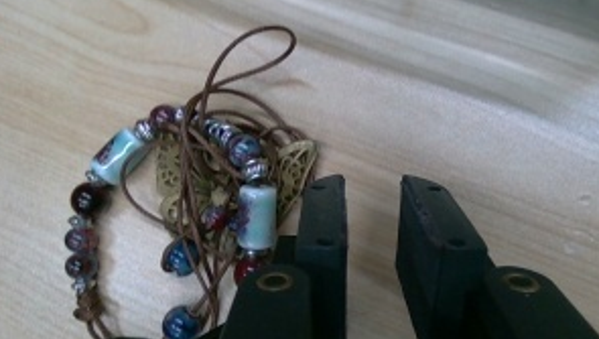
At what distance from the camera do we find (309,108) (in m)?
0.127

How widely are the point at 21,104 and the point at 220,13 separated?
0.068 meters

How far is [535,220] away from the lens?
111 mm

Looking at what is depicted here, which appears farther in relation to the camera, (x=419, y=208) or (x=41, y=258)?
(x=41, y=258)

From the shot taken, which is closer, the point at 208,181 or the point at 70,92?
the point at 208,181

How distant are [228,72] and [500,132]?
79 millimetres

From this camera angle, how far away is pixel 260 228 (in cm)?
10.9

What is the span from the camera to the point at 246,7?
13.6 cm

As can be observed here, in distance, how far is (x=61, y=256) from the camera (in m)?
0.133

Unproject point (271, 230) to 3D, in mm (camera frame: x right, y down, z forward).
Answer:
(-7, 15, 110)

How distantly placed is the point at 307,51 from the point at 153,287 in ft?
0.263

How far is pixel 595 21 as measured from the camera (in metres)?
0.107

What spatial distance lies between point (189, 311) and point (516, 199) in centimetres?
9.2

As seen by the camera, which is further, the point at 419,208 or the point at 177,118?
the point at 177,118

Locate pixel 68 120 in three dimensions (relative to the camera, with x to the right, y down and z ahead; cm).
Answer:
(-7.0, -1.4, 14.0)

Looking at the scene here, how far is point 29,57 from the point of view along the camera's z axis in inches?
5.78

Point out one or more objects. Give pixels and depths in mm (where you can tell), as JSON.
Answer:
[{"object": "beaded bracelet", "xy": [195, 224]}, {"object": "pale blue tube beads", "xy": [256, 216], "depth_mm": 109}]

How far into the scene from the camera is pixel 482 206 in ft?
0.373
